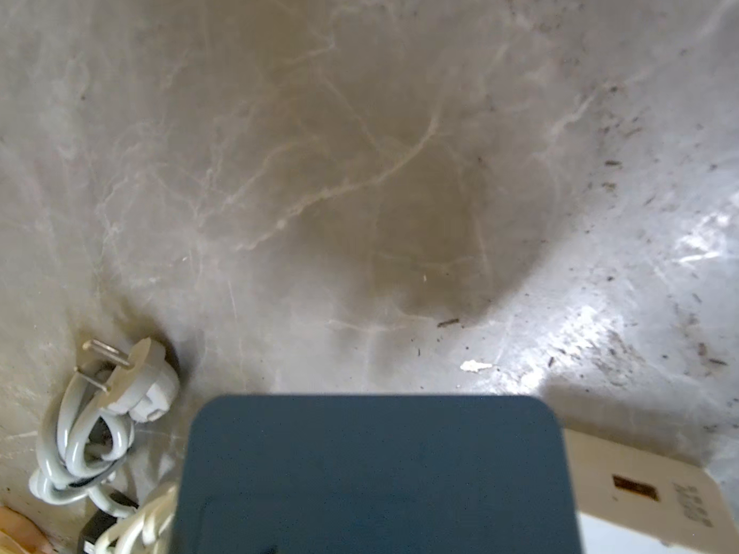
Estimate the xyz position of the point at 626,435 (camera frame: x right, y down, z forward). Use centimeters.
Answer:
(8.5, 4.9, 11.9)

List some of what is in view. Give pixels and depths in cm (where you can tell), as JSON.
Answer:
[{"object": "white corded plug", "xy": [134, 385], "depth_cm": 15.8}, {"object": "bench", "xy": [344, 158], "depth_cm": 10.6}, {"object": "flat white adapter", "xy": [651, 496], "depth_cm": 10.8}, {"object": "blue plug", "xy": [373, 490]}]

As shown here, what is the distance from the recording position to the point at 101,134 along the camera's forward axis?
0.426ft

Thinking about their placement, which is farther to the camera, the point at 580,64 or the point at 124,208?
the point at 124,208

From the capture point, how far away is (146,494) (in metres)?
0.28

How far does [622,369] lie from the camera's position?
0.358ft

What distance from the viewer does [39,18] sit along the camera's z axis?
116 mm

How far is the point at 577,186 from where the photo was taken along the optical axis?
0.297 feet

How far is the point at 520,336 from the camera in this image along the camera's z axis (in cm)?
11.5

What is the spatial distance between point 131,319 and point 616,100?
0.21 meters

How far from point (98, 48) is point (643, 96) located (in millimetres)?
152

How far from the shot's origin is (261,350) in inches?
6.18

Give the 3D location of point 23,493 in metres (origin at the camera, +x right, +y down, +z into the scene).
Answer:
(-0.402, 0.235, 0.409)

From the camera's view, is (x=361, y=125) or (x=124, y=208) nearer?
(x=361, y=125)

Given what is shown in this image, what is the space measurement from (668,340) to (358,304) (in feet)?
0.30

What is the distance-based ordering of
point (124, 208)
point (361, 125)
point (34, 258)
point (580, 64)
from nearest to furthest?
point (580, 64) < point (361, 125) < point (124, 208) < point (34, 258)

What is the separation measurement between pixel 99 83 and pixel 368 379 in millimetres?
135

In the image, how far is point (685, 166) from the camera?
0.08 metres
